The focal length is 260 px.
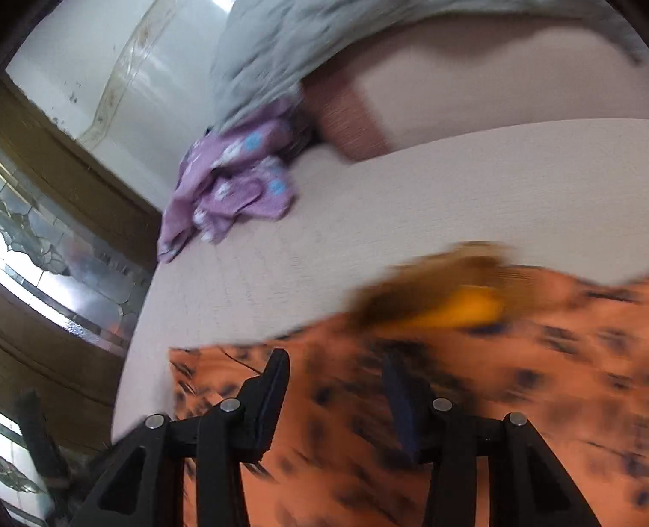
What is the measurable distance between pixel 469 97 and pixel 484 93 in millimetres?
19

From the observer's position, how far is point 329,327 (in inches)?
7.74

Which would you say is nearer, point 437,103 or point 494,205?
point 494,205

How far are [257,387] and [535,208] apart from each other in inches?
9.76

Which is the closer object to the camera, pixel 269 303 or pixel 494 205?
pixel 494 205

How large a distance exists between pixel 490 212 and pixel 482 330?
11.8 cm

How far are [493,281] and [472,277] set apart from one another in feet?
0.048

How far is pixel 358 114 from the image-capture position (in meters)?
0.297

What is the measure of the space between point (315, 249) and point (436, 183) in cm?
15.2

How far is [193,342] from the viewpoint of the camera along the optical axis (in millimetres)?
328

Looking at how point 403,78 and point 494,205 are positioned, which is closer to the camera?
point 494,205

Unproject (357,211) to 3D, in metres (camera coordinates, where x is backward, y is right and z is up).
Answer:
(-0.294, 0.037, 0.059)

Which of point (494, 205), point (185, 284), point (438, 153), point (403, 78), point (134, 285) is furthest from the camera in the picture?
point (134, 285)

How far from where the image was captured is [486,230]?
193 mm

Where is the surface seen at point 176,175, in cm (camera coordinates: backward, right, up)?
(-88.2, -58.6, 36.1)

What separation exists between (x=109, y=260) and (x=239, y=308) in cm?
82.4

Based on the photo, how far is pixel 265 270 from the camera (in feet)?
1.039

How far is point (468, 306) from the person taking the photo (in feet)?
0.486

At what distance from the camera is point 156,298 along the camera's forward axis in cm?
49.6

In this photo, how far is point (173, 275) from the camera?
1.575 ft

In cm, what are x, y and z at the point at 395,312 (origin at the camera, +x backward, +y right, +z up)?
(-17.3, 4.8, -3.3)

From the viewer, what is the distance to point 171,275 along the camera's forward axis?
0.483 meters

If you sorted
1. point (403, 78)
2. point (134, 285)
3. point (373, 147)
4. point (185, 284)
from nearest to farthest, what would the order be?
point (403, 78), point (373, 147), point (185, 284), point (134, 285)
